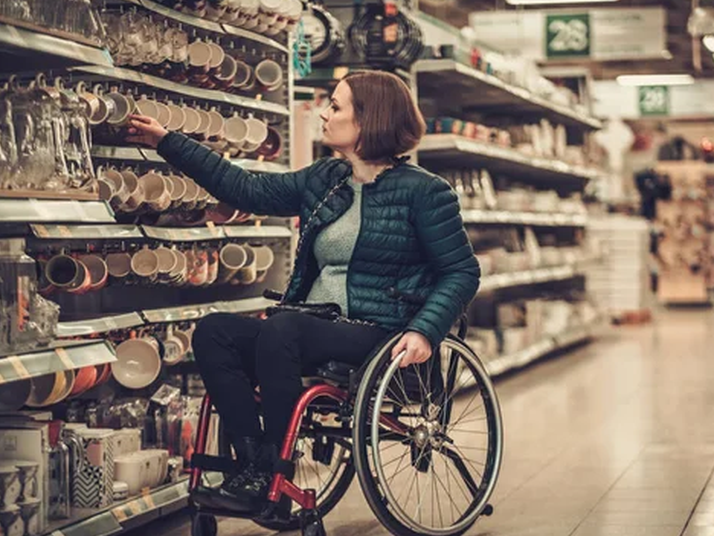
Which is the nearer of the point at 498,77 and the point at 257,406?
the point at 257,406

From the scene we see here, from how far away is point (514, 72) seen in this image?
9004 mm

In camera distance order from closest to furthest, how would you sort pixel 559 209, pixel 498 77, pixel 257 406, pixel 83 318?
pixel 257 406
pixel 83 318
pixel 498 77
pixel 559 209

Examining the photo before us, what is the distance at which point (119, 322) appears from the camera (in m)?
4.10

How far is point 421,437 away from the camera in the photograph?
12.6 ft

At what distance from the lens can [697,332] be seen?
12142 millimetres

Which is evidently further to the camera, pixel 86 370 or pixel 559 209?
pixel 559 209

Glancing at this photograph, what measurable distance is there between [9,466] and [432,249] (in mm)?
1300

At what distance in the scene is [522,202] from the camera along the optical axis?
9.39m

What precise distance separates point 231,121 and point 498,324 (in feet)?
15.4

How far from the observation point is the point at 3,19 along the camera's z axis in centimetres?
303

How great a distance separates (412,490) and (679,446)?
1.52 metres

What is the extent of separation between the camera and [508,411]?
7.06 meters

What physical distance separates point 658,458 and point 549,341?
4.28m

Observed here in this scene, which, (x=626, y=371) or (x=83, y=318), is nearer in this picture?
(x=83, y=318)

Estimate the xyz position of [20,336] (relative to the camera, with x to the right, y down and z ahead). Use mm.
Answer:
(-793, 162, 3233)

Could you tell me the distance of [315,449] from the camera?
13.0 ft

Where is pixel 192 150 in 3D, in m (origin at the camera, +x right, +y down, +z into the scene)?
(-0.48, -0.34, 3.98)

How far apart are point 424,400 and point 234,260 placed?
50.5 inches

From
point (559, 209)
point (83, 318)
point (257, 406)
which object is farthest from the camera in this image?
point (559, 209)

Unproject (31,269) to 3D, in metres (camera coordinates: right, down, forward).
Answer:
(-0.79, 0.00, 3.34)

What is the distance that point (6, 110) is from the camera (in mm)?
3275

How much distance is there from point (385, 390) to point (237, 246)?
1.50 meters
